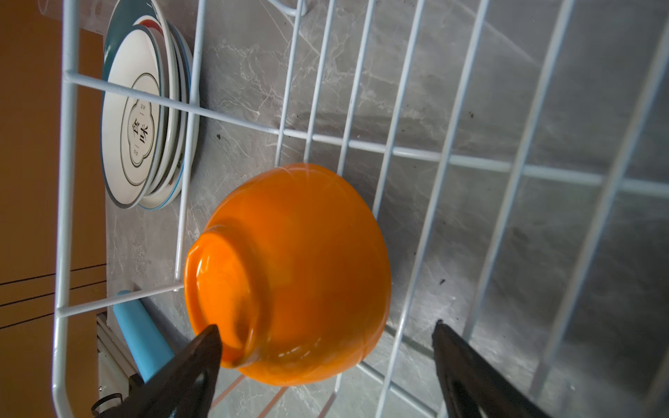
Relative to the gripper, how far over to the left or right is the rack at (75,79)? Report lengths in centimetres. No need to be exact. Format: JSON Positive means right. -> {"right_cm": -11}
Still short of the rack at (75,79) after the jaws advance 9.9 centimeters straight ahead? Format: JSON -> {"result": false}
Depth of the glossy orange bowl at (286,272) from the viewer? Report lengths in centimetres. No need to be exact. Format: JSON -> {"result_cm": 9}
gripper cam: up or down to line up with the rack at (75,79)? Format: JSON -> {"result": "up"}
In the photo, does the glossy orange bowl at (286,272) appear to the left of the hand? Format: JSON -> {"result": true}
